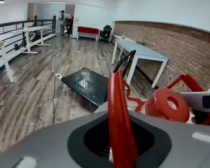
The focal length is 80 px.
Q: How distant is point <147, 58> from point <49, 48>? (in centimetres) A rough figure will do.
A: Approx. 328 centimetres.
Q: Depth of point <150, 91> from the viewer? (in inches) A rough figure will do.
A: Approx. 65 inches.
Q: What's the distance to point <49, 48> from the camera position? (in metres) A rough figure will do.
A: Approx. 2.68 metres.
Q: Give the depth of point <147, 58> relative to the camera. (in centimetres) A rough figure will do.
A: Approx. 121 centimetres.
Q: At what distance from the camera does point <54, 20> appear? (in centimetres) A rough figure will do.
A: Approx. 390 centimetres.
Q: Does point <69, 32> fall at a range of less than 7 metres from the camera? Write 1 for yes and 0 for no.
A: 1
